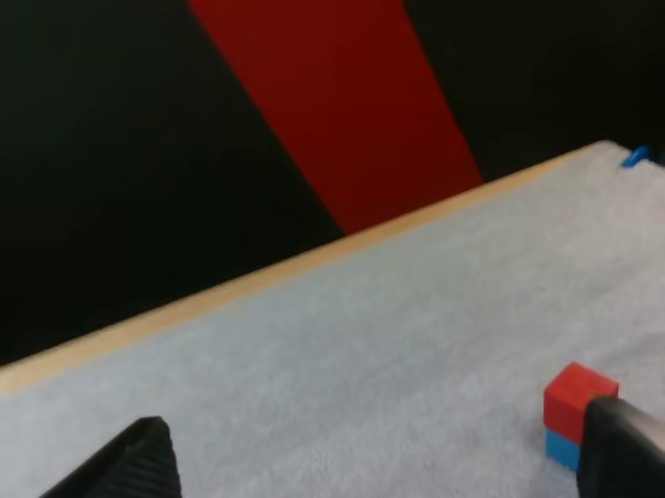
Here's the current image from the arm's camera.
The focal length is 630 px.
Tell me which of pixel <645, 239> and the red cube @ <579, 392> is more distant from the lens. pixel <645, 239>
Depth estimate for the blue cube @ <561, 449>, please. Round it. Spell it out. fifty centimetres
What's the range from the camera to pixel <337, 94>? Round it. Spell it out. one hundred four centimetres
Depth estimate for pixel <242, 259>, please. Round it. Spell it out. one hundred twelve centimetres
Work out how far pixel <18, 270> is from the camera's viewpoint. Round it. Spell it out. ninety-six centimetres
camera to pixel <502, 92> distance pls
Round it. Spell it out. one hundred seventeen centimetres
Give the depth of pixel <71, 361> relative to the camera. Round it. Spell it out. seventy centimetres
